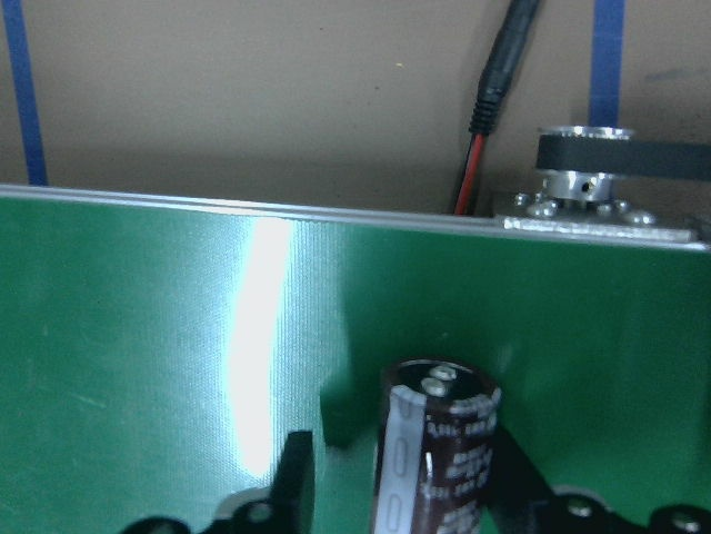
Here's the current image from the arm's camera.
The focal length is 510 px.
| range to the spot at (666, 116) | 0.18 m |
| spatial distance the spot at (536, 57) to the spot at (351, 224) | 0.10 m |
| the spot at (291, 159)–the spot at (134, 95) distance | 0.07 m |
| closer to viewer the spot at (351, 224) vs the spot at (536, 57) | the spot at (351, 224) |
| shallower of the spot at (536, 45) and the spot at (134, 95) | the spot at (536, 45) |
